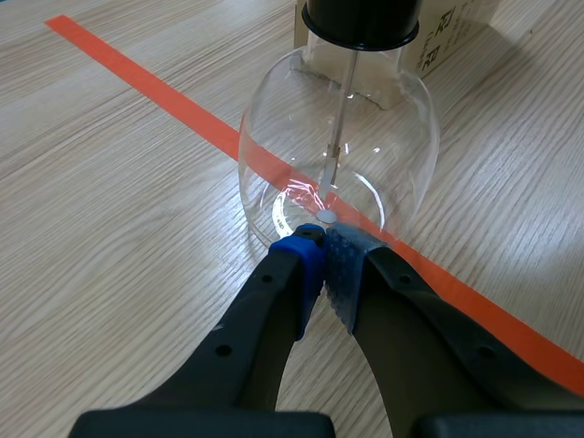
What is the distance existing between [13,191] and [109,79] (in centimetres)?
11.4

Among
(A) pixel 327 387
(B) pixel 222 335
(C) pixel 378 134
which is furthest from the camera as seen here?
(A) pixel 327 387

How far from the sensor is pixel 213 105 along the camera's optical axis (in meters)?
0.271

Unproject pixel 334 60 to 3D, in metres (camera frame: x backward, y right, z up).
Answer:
(-0.123, 0.014, 0.053)

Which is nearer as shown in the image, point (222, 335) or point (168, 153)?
point (222, 335)

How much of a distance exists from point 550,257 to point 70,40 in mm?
391

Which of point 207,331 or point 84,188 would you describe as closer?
point 207,331

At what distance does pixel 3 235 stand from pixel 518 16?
0.462m

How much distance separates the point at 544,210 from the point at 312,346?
6.66 inches

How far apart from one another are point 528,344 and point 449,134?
0.484ft

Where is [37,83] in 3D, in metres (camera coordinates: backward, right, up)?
(-0.278, -0.192, 0.102)

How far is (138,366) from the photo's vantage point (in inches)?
6.65

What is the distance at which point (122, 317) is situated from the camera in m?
0.182

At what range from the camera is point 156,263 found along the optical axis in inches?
7.80

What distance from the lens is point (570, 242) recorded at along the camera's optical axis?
0.213 m

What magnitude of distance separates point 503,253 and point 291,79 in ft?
0.513

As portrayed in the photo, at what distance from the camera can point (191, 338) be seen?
0.177 meters

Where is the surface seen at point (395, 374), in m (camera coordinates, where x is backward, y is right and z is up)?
(-0.090, 0.026, -0.039)

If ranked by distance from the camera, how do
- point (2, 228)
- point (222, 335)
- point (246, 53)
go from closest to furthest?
point (222, 335) < point (2, 228) < point (246, 53)

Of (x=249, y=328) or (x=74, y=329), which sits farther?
(x=74, y=329)

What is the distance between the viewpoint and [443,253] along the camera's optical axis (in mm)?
206

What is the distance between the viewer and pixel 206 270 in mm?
197

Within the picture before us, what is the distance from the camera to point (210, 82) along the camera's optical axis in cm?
28.5
